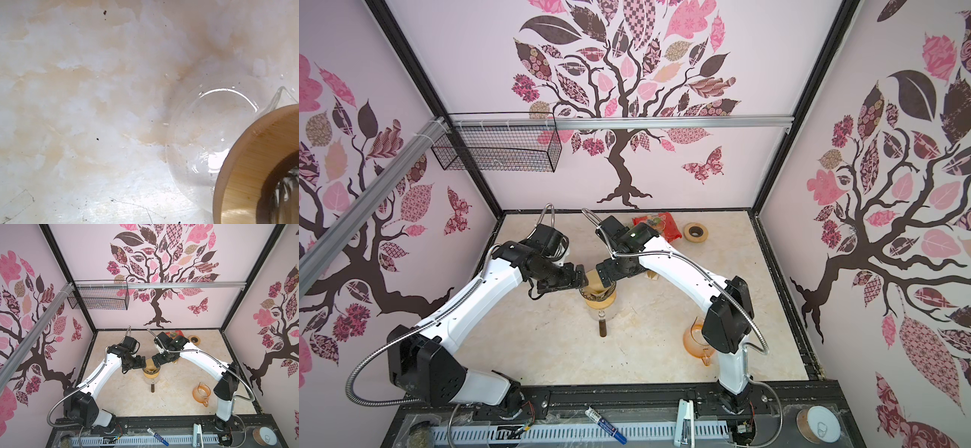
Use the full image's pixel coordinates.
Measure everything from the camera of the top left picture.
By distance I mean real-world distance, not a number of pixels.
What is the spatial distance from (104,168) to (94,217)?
0.143ft

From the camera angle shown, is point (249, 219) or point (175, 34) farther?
point (175, 34)

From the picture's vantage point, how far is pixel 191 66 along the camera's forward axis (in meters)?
0.243

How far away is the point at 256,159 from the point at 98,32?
0.156 m

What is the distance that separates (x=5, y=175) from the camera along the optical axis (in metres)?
0.236

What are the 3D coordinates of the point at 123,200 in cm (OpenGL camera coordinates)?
(-2.2, -7.5, -25.4)

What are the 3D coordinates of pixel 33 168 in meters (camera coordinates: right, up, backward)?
(-0.091, -0.043, -0.238)

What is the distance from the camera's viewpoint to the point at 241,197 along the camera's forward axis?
13.3cm

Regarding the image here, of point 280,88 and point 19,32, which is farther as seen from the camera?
point 280,88

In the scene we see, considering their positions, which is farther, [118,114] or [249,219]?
[118,114]

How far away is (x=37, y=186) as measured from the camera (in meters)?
0.241

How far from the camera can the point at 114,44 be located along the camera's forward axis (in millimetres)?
231

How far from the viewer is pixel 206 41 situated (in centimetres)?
24.1

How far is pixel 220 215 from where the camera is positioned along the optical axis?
133 mm

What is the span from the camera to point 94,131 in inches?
9.46

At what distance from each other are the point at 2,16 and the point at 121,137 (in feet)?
0.391

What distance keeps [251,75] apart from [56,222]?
0.212 meters

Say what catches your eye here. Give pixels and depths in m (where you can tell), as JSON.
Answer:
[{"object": "wooden collar", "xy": [282, 149], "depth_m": 0.133}, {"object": "clear glass server", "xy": [200, 140]}]
